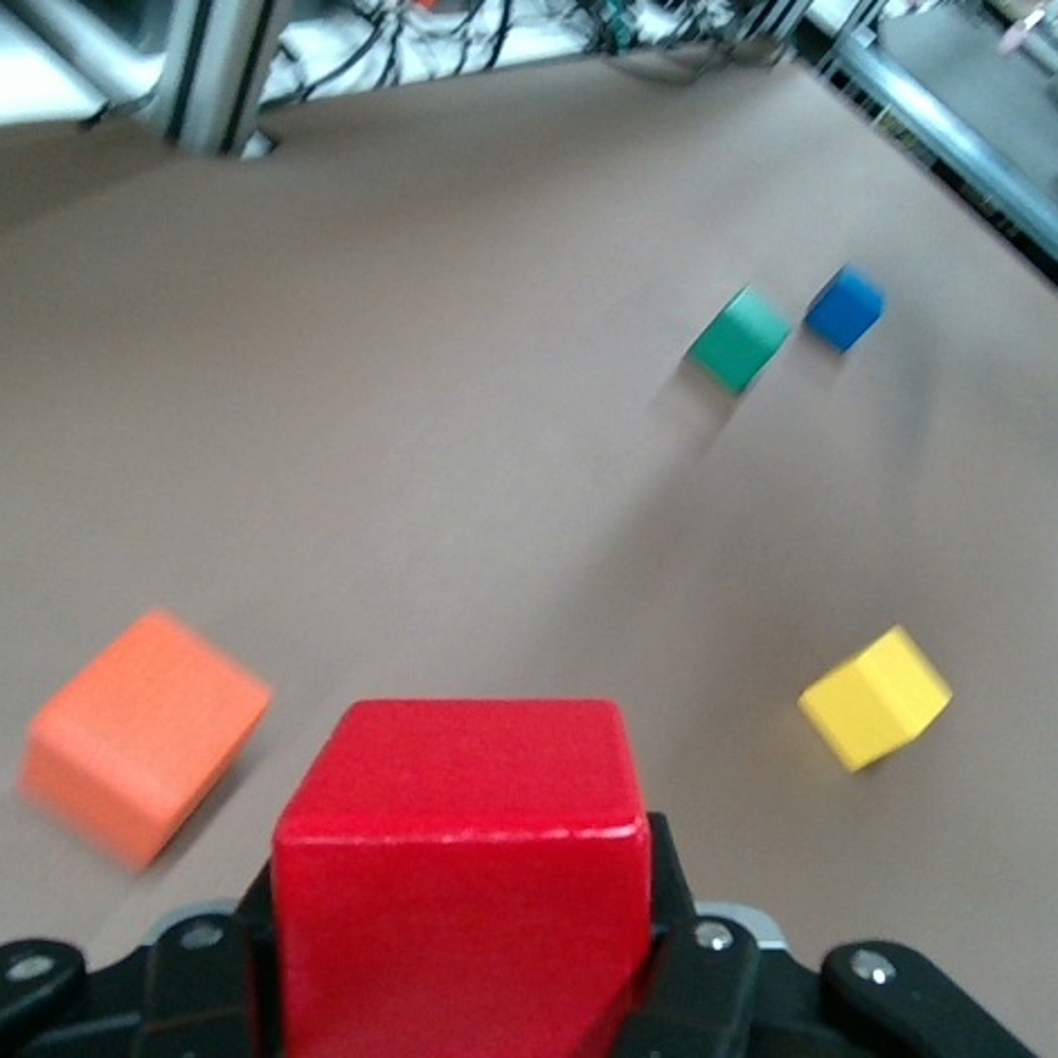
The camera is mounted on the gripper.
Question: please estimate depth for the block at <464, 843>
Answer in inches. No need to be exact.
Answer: about 4 inches

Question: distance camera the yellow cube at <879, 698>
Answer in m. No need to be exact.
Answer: about 0.45 metres

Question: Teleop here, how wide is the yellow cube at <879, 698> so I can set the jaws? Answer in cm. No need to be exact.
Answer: about 5 centimetres

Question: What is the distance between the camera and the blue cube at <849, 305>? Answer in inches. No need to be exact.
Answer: about 30 inches

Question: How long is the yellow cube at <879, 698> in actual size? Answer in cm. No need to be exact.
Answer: about 7 centimetres

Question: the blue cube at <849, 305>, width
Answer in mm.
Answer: about 52 millimetres

